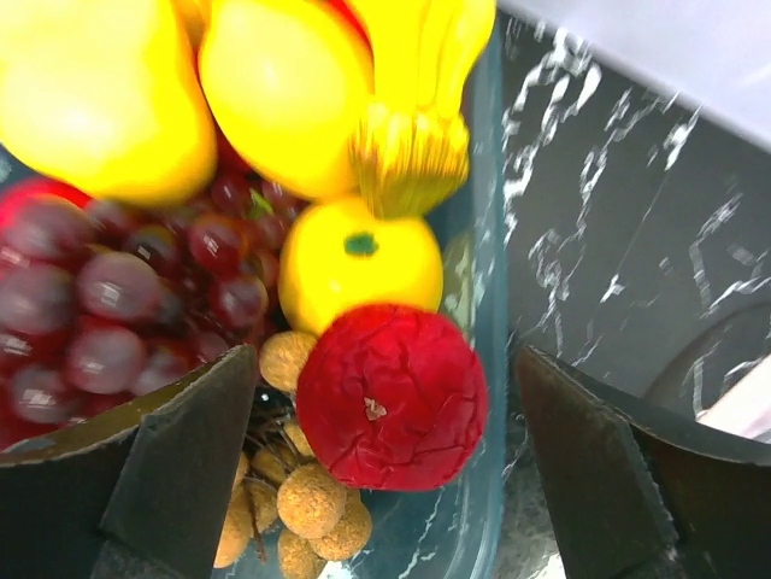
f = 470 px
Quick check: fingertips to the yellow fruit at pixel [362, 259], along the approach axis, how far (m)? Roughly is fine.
Around 0.05 m forward.
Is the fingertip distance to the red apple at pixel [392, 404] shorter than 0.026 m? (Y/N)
Y
